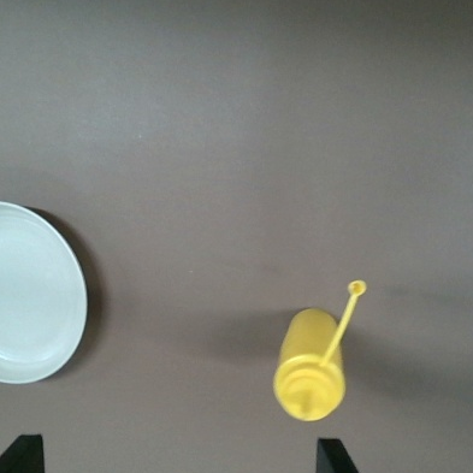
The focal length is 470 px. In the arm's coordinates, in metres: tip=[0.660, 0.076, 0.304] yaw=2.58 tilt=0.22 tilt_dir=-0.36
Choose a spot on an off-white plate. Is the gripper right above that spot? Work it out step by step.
Off-white plate: pixel (4, 288)
Spot straight below the gripper: (268, 290)
Offset right in the picture ≈ -0.292 m
Offset up in the picture ≈ -0.005 m
Picture right, in the arm's axes = (cos(yaw), sin(yaw)) = (cos(2.58), sin(2.58)) = (-0.846, 0.533)
Picture up, in the arm's axes = (-sin(yaw), cos(yaw)) = (-0.533, -0.846)
Move = offset right × picture right + offset up × picture up = -0.292 × (-0.846, 0.533) + (-0.005) × (-0.533, -0.846) = (0.250, -0.151) m
Target = tip + move = (0.660, 0.076) + (0.250, -0.151) = (0.910, -0.075) m
Length of the move = √(0.250² + (-0.151)²) = 0.292 m
Lined up (within 0.02 m)? 0.292 ≥ 0.02, so no
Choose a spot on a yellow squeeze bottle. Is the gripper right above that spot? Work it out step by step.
Yellow squeeze bottle: pixel (309, 382)
Spot straight below the gripper: (268, 290)
Offset right in the picture ≈ 0.043 m
Offset up in the picture ≈ -0.032 m
Picture right, in the arm's axes = (cos(yaw), sin(yaw)) = (cos(2.58), sin(2.58)) = (-0.846, 0.533)
Picture up, in the arm's axes = (-sin(yaw), cos(yaw)) = (-0.533, -0.846)
Move = offset right × picture right + offset up × picture up = 0.043 × (-0.846, 0.533) + (-0.032) × (-0.533, -0.846) = (-0.019, 0.050) m
Target = tip + move = (0.660, 0.076) + (-0.019, 0.050) = (0.641, 0.126) m
Length of the move = √((-0.019)² + 0.050²) = 0.053 m
Lined up (within 0.02 m)? 0.053 ≥ 0.02, so no
